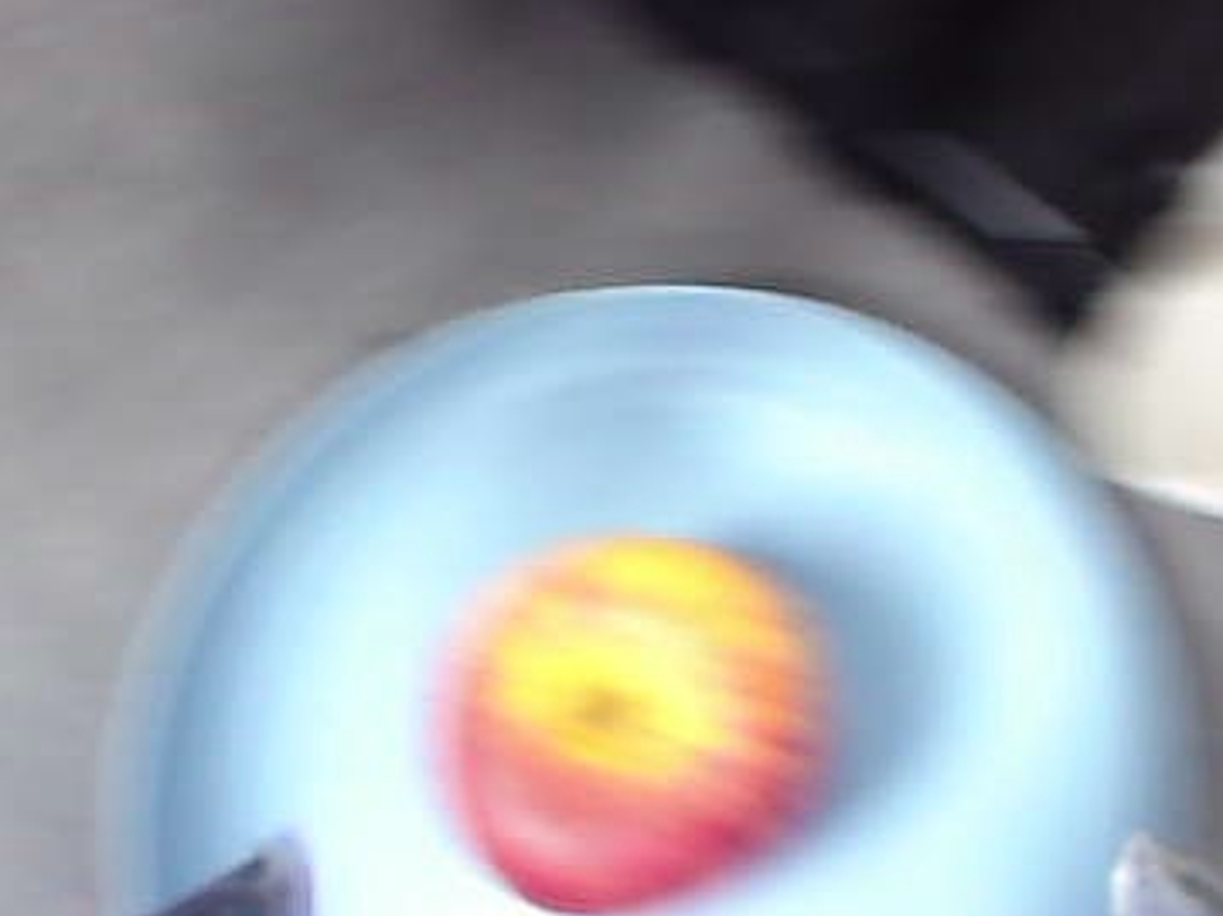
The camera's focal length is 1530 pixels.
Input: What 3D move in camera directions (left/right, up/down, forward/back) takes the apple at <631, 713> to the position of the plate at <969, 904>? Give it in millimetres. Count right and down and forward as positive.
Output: 63, 41, 46
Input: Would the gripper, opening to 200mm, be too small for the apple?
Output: No.
